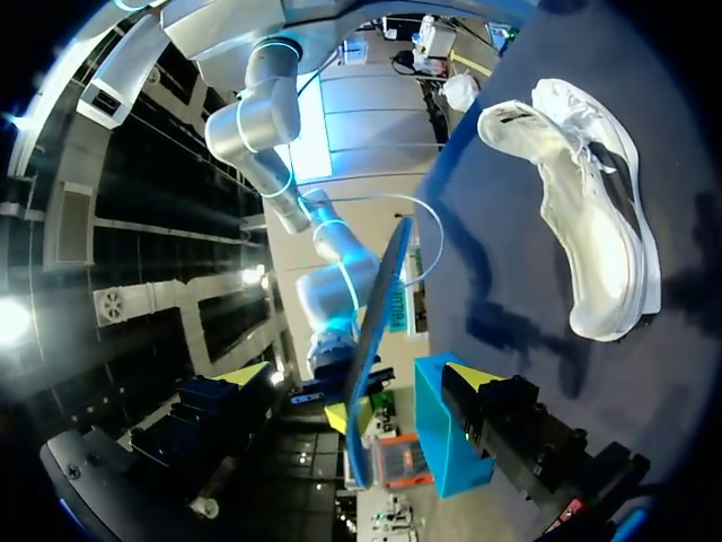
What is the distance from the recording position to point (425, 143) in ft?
6.687

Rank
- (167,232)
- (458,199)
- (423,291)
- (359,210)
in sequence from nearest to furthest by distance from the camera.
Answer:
(458,199) → (423,291) → (359,210) → (167,232)

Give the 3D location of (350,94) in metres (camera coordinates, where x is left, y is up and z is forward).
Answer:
(0.093, 1.937, 1.997)

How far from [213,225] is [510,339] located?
19.214ft

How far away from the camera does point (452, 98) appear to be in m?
1.334

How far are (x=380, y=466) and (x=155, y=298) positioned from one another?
4538 mm

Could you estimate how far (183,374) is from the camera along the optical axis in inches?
139.21

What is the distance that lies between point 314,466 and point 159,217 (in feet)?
23.361

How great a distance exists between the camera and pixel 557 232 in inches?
6.16

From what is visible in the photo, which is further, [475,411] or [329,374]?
[329,374]

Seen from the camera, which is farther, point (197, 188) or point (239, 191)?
point (239, 191)

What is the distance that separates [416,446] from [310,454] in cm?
455.7

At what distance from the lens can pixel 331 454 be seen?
5.342 m

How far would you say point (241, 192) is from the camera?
18.658 feet

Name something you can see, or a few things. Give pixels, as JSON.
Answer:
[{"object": "shoe", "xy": [588, 215]}, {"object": "insole", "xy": [379, 326]}]

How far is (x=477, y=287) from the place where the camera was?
53.8 centimetres

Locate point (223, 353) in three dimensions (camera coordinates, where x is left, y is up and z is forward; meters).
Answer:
(3.202, -1.835, 4.797)

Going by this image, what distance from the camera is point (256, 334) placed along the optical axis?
6.164m
